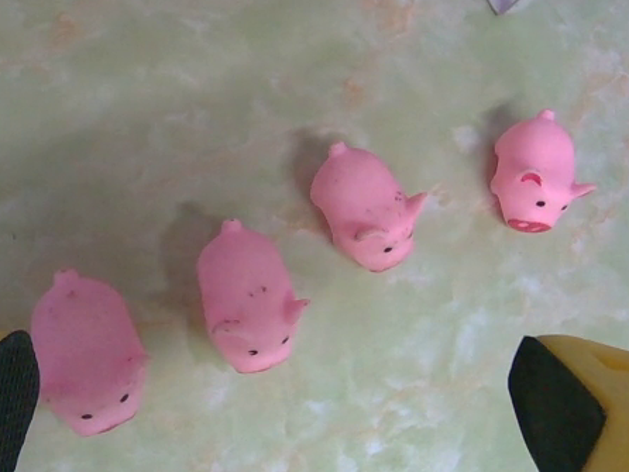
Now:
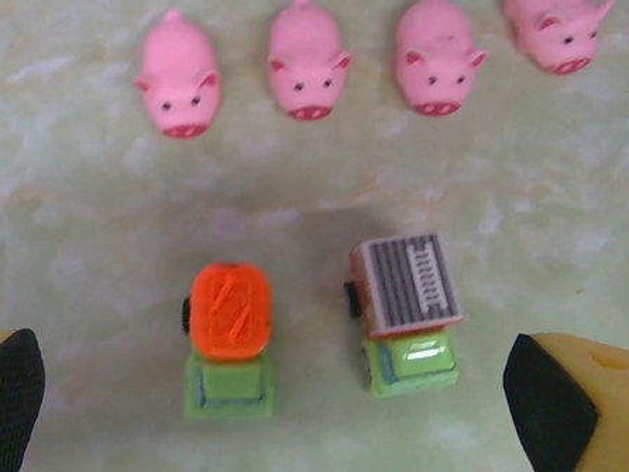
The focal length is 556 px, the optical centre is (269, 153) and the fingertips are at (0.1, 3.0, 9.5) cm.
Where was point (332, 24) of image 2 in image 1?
[114, 301]
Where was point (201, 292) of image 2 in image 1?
out of view
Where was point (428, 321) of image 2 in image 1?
out of view
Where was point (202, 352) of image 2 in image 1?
out of view
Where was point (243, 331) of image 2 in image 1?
out of view
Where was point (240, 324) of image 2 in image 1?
out of view
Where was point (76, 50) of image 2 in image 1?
out of view
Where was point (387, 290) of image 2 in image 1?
out of view
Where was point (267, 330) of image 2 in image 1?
out of view
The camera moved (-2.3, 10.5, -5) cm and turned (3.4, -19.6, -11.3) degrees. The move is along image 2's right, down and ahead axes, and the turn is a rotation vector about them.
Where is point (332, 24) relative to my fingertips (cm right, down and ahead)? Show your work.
Match in image 1: (114, 301)
Lens distortion: small
With the camera's turn undone = (114, 301) rotated by (-3.4, 19.6, 11.3) degrees = (278, 316)
Parallax in y = 316 − 24 = 292 px
Pixels from centre = 316 − 153 = 163 px
Depth = (focal length × move down − pixels from centre × move ahead) ÷ parallax = (556 × 10.5 − 163 × (-5)) ÷ 292 = (5838 − (-815)) ÷ 292 = 6653 ÷ 292 = 22.8 cm
Right of the camera = (x − centre x) × depth ÷ focal length = (332 − 269) × 22.8 ÷ 556 = 2.6 cm
Down from the camera = (y − centre y) × depth ÷ focal length = (24 − 153) × 22.8 ÷ 556 = -5.3 cm
Offset = (right, down, depth) − fingertips = (2.6, -5.3, 22.8) − (0.1, 3.0, 9.5) = (2.5, -8.3, 13.3) cm
Between the fingers? no
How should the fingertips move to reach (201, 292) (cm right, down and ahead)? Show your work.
Match in image 1: out of view, so can't triangulate
Depth ≈ 17.3 cm
Right of the camera = (x − centre x) × depth ÷ focal length = (201 − 269) × 17.3 ÷ 556 = -2.1 cm
Down from the camera = (y − centre y) × depth ÷ focal length = (292 − 153) × 17.3 ÷ 556 = 4.3 cm
Offset = (right, down, depth) − fingertips = (-2.1, 4.3, 17.3) − (0.1, 3.0, 9.5) = (-2.2, 1.3, 7.8) cm
Between the fingers? no
